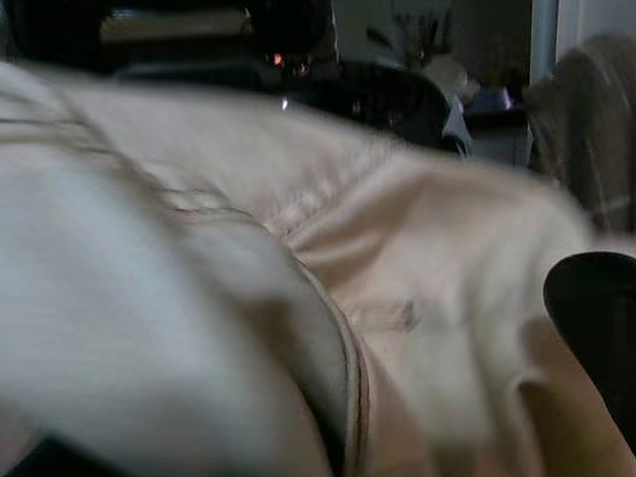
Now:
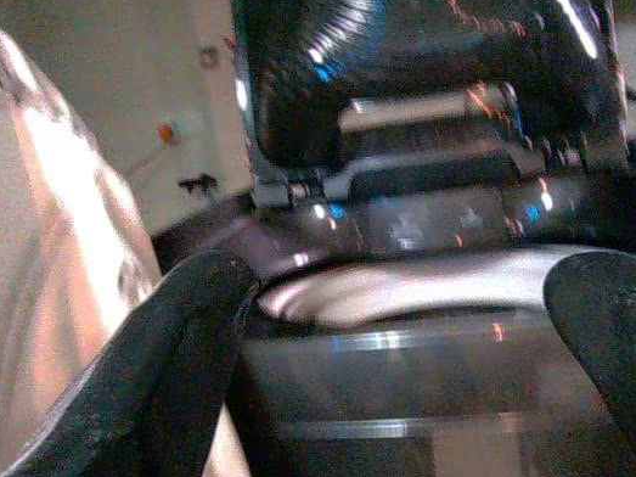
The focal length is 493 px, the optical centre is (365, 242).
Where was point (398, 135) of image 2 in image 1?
[158, 46]
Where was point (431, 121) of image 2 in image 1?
[186, 35]
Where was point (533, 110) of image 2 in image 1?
[266, 30]
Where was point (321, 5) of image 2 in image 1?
out of view
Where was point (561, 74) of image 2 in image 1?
[290, 5]
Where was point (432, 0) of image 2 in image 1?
out of view
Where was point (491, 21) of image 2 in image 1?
out of view
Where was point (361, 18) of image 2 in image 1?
out of view
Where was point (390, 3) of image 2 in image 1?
out of view
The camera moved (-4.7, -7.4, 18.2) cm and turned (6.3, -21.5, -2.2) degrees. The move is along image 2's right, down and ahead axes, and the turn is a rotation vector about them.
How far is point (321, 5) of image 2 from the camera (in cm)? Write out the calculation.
Match in image 1: out of view, so can't triangulate
Depth ≈ 59.6 cm
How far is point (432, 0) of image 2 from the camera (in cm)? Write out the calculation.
Match in image 1: out of view, so can't triangulate
Depth ≈ 57.4 cm
